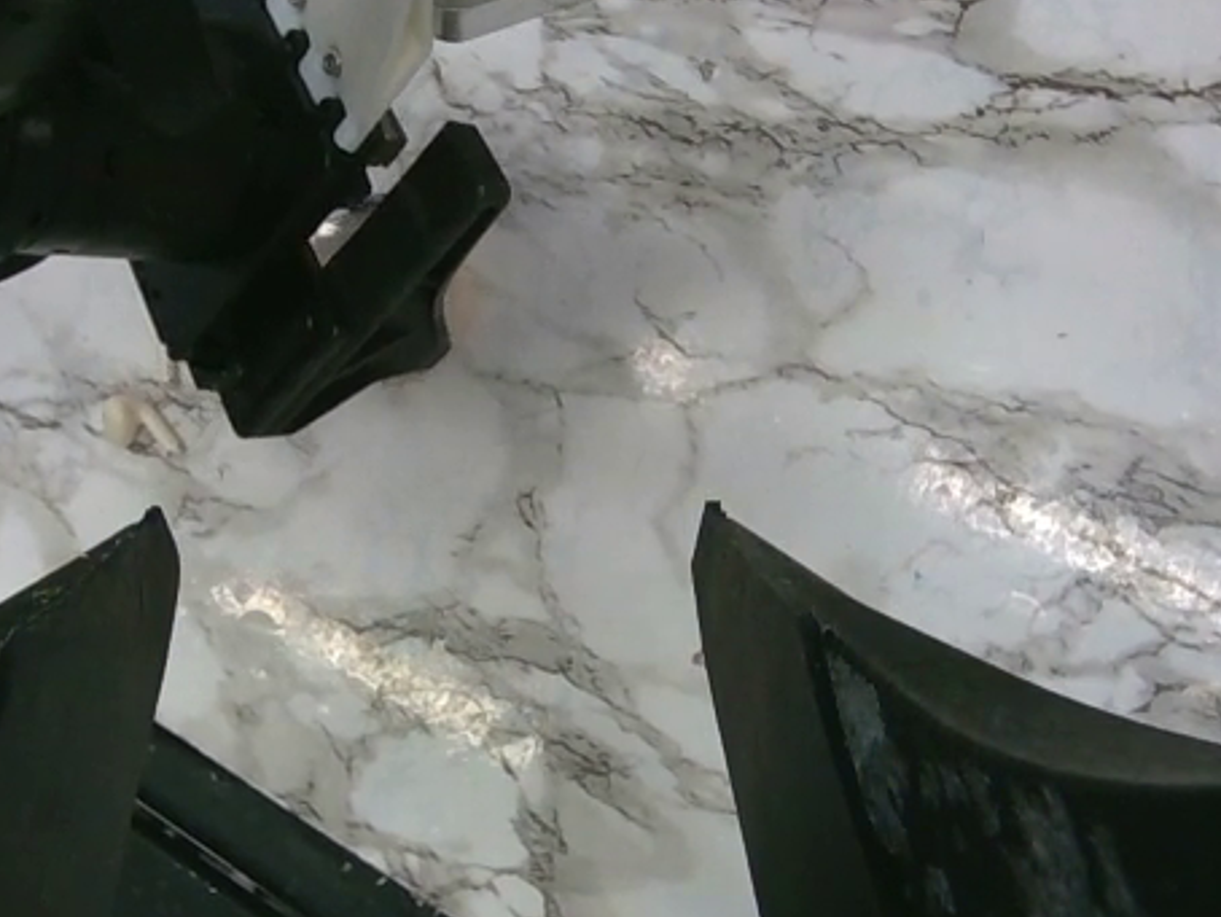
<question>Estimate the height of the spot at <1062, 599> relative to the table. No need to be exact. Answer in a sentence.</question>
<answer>Measured up from the table, the spot at <1062, 599> is at 0 centimeters.</answer>
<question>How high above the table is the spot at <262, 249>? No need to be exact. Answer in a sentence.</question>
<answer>The spot at <262, 249> is 12 centimeters above the table.</answer>
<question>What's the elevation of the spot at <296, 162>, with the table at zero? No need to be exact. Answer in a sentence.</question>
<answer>Measured up from the table, the spot at <296, 162> is at 13 centimeters.</answer>
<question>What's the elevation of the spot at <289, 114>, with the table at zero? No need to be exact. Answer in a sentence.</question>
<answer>Relative to the table, the height of the spot at <289, 114> is 13 centimeters.</answer>
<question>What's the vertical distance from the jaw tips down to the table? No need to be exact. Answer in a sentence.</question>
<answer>The fingertips are 18 centimeters off the table.</answer>
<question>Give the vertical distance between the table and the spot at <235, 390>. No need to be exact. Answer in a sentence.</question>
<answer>Measured up from the table, the spot at <235, 390> is at 9 centimeters.</answer>
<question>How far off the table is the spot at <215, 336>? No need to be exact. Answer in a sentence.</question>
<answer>Relative to the table, the height of the spot at <215, 336> is 10 centimeters.</answer>
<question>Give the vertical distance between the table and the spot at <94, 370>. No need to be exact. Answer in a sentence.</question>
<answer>The spot at <94, 370> is 0 centimeters above the table.</answer>
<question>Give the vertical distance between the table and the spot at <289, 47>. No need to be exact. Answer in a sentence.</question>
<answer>Relative to the table, the height of the spot at <289, 47> is 14 centimeters.</answer>
